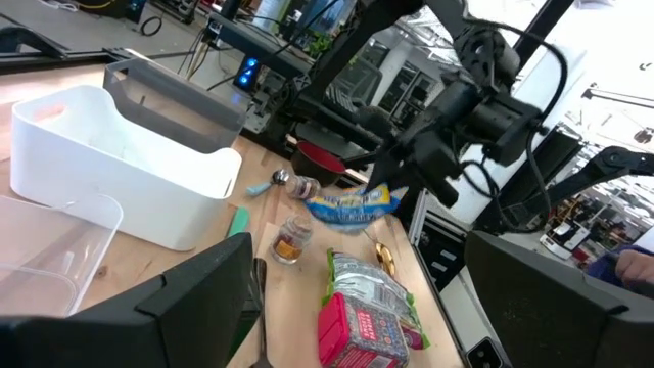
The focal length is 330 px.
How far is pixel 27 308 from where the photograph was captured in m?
0.236

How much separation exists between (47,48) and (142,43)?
395.9cm

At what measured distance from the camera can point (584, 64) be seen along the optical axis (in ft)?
10.655

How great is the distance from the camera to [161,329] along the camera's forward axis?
0.060m

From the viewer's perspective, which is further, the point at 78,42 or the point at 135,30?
the point at 135,30

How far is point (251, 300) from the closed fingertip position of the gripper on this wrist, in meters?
0.161

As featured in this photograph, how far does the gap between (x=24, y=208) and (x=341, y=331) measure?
316mm

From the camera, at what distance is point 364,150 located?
4.285 ft

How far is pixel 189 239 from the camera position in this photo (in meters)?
0.350

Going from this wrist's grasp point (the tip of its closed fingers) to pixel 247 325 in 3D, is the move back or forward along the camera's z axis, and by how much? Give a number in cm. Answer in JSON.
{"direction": "forward", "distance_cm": 13.0}

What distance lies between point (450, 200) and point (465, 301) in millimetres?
2676

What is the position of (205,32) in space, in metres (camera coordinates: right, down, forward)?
(-0.448, -0.561, 1.189)

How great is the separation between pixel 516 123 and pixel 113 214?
0.443 meters

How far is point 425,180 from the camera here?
43.4 centimetres

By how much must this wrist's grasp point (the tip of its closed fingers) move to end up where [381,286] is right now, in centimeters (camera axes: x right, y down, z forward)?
(5.5, 10.7, 30.8)

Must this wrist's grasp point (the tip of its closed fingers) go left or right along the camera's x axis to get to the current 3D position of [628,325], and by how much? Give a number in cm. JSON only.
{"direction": "right", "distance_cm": 4.0}

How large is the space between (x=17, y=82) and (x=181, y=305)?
1.895 feet

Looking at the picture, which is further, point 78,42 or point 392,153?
point 78,42

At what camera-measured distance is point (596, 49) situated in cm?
341.5

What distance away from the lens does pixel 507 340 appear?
3.46 inches

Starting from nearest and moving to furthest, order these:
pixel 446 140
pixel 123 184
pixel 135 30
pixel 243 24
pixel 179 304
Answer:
pixel 179 304
pixel 123 184
pixel 446 140
pixel 243 24
pixel 135 30

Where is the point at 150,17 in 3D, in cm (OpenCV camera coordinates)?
(-257.9, -243.7, 471.6)

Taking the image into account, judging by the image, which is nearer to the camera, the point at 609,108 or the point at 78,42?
the point at 78,42

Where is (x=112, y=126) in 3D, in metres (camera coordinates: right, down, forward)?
(-0.273, -0.077, 0.412)

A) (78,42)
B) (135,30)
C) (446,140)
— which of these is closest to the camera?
(446,140)

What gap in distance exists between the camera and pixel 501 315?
8.7cm

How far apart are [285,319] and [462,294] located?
2.860 meters
